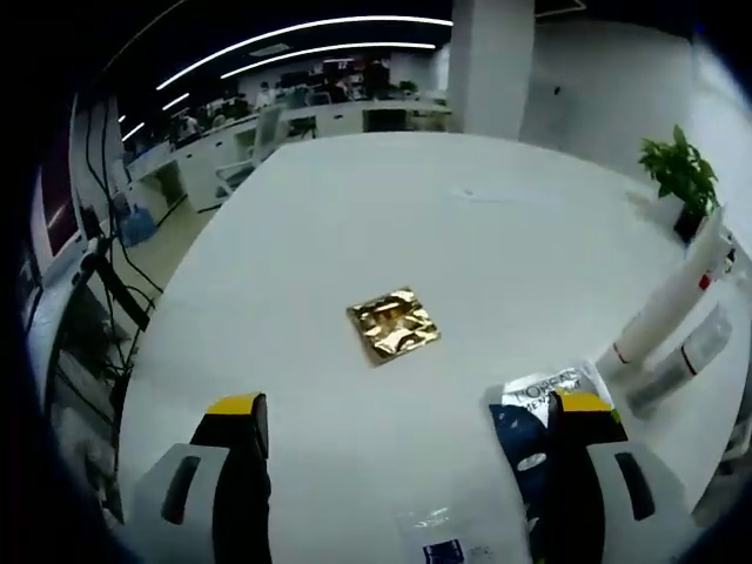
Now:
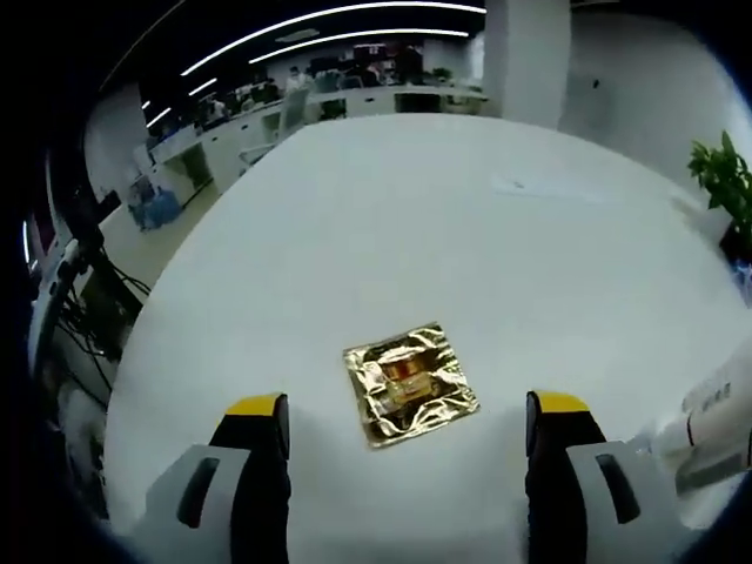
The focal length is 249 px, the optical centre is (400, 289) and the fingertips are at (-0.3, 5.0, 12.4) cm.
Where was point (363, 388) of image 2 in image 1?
[363, 328]
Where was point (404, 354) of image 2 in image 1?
[388, 306]
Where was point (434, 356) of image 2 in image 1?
[407, 306]
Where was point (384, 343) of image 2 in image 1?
[374, 301]
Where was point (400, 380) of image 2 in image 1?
[386, 321]
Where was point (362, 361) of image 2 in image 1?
[360, 313]
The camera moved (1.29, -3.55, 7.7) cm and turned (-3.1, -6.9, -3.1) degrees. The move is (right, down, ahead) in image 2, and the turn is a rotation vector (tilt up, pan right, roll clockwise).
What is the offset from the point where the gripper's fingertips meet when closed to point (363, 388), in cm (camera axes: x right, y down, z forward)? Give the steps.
In image 1: (363, 328)
Lens distortion: too large to triangulate
Depth: about 13.3 cm
Right of the camera: about -2.1 cm
Down from the camera: about 5.6 cm
From the fingertips = (right, down, depth) - fingertips = (-2.1, 5.6, 13.3) - (-0.3, 5.0, 12.4) = (-1.8, 0.6, 0.9) cm
Between the fingers? maybe
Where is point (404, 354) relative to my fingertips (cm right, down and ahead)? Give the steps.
In image 1: (388, 306)
Lens distortion: small
With the camera's turn undone = (388, 306) rotated by (3.1, 6.9, 3.1) degrees = (417, 293)
Disparity in y = 293 - 354 = -61 px
Pixels from centre = 293 - 289 = 4 px
Depth = (focal length * move down - pixels from centre * move ahead) / disparity = (249 * (-3.55) - 4 * 7.7) / (-61) = (-883.95 - 30.8) / (-61) = -914.75 / (-61) = 15.0 cm
Right of the camera = (x - centre x) * depth / focal length = (404 - 400) * 15.0 / 249 = 0.2 cm
Down from the camera = (y - centre y) * depth / focal length = (354 - 289) * 15.0 / 249 = 3.9 cm
From the fingertips = (right, down, depth) - fingertips = (0.2, 3.9, 15.0) - (-0.3, 5.0, 12.4) = (0.5, -1.1, 2.6) cm
Between the fingers? no
